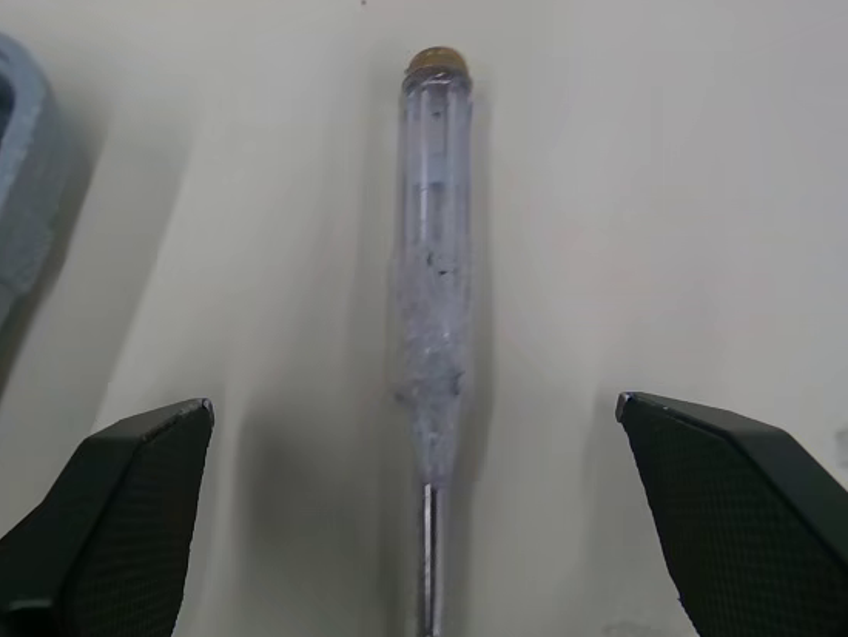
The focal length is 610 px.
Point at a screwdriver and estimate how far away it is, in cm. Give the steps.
Pixel: (432, 276)
Opposite edges: (399, 386), (464, 387)
Apparent size = √((464 − 399)² + (387 − 386)²) = 65 px
Real size ≈ 1.2 cm
Distance from the camera = focal length × real size ÷ apparent size = 610 × 1.2 ÷ 65 = 11.3 cm
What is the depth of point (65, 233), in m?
0.118
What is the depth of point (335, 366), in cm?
11.3
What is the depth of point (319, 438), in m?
0.109
